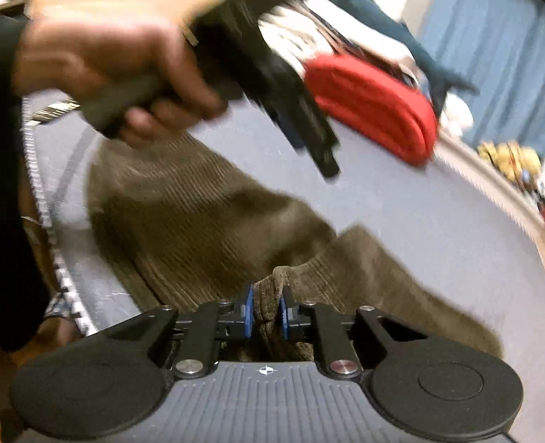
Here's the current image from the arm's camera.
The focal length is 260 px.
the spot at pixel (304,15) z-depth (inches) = 36.0
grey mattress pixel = (427,218)
